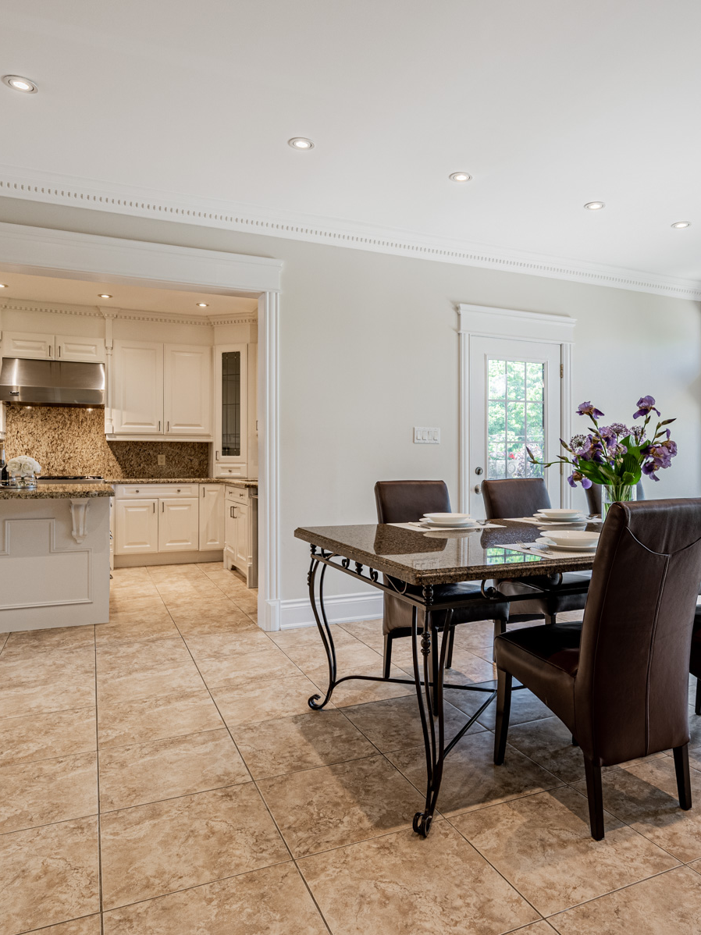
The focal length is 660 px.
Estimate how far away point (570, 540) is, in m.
2.125
